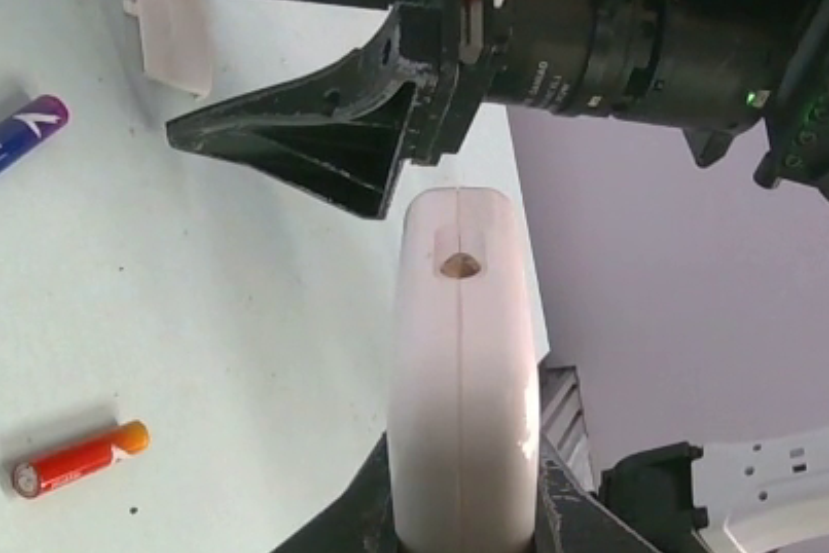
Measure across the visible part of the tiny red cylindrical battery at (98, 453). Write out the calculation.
Physical size: about 4.2 cm
Edges: (13, 486), (148, 435)
Size in the image = sqrt((148 - 13)^2 + (486 - 435)^2) = 144 px
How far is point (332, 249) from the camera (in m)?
0.40
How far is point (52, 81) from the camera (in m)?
0.24
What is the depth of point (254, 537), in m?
0.31
